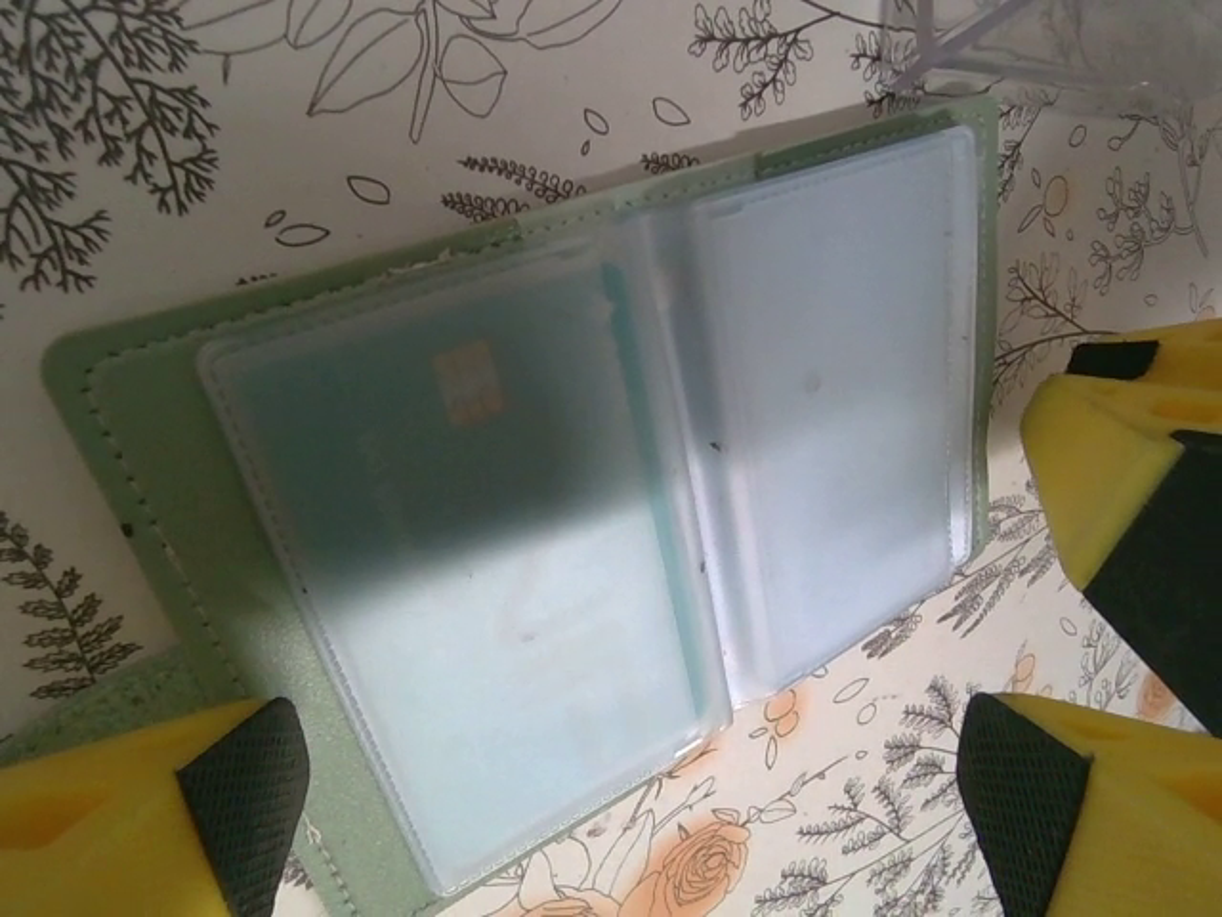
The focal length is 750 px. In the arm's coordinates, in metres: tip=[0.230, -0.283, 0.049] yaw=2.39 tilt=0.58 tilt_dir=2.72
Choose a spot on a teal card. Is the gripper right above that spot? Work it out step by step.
Teal card: pixel (440, 574)
Spot straight below the gripper: (517, 622)
Offset right in the image ≈ -0.012 m
Offset up in the image ≈ 0.012 m
Image right, in the arm's axes = (cos(yaw), sin(yaw)) = (cos(2.39), sin(2.39)) = (-0.731, 0.683)
Image up, in the arm's axes = (-sin(yaw), cos(yaw)) = (-0.683, -0.731)
Move = offset right * image right + offset up * image up = -0.012 * (-0.731, 0.683) + 0.012 * (-0.683, -0.731) = (0.001, -0.017) m
Target = tip + move = (0.230, -0.283) + (0.001, -0.017) = (0.231, -0.300) m
Length of the move = sqrt(0.001^2 + (-0.017)^2) = 0.017 m
Lined up (within 0.02 m)? 0.017 < 0.02, so yes
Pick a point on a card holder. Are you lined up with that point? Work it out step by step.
Card holder: pixel (115, 440)
Spot straight below the gripper: (517, 622)
Offset right in the image ≈ -0.050 m
Offset up in the image ≈ 0.038 m
Image right, in the arm's axes = (cos(yaw), sin(yaw)) = (cos(2.39), sin(2.39)) = (-0.731, 0.683)
Image up, in the arm's axes = (-sin(yaw), cos(yaw)) = (-0.683, -0.731)
Move = offset right * image right + offset up * image up = -0.050 * (-0.731, 0.683) + 0.038 * (-0.683, -0.731) = (0.011, -0.062) m
Target = tip + move = (0.230, -0.283) + (0.011, -0.062) = (0.241, -0.345) m
Length of the move = sqrt(0.011^2 + (-0.062)^2) = 0.063 m
Lined up (within 0.02 m)? 0.063 >= 0.02, so no
